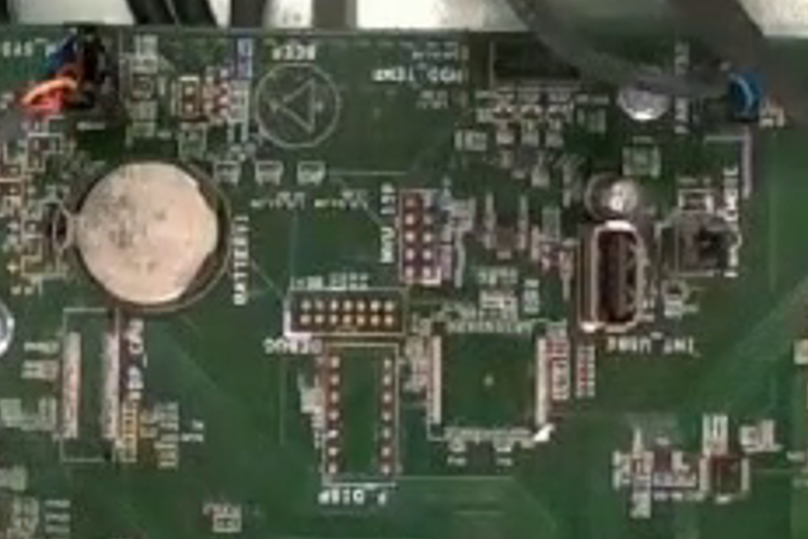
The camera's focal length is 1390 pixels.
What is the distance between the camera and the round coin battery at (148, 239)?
Roughly 19.6 centimeters.
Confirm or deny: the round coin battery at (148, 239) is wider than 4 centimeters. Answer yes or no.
No.
